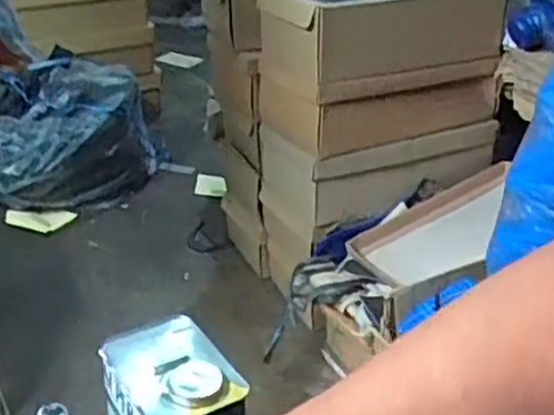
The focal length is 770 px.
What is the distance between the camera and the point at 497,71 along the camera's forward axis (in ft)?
3.570

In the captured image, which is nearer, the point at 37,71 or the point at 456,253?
the point at 456,253

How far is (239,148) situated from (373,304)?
397 mm

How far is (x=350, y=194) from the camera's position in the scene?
1098 millimetres

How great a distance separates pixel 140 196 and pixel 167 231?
0.121 m

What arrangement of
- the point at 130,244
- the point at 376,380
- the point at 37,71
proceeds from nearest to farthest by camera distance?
the point at 376,380 → the point at 130,244 → the point at 37,71

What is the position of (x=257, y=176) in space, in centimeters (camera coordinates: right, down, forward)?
(-3.2, -4.9, 122.9)

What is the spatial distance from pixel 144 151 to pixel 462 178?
2.312 feet

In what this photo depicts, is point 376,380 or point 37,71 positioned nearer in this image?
point 376,380

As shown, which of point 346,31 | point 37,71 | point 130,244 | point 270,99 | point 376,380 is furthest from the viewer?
point 37,71

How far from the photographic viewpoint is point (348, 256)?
3.579 ft

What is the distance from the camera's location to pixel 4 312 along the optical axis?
1172 mm

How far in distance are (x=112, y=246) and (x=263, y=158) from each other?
374 mm

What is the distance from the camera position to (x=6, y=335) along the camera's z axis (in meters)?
1.141

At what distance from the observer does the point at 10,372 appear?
1094mm

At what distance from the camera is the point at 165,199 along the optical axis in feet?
5.131

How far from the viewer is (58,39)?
167.1cm

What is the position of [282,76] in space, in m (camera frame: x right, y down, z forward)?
(0.008, -0.178, 1.046)

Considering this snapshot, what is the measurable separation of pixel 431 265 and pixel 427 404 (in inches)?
33.45

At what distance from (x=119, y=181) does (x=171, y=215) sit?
0.127 m

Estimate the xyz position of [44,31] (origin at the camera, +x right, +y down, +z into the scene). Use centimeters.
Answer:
(-49.8, -37.7, 165.2)

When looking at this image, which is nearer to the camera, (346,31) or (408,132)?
(346,31)

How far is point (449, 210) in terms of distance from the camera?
114.1cm
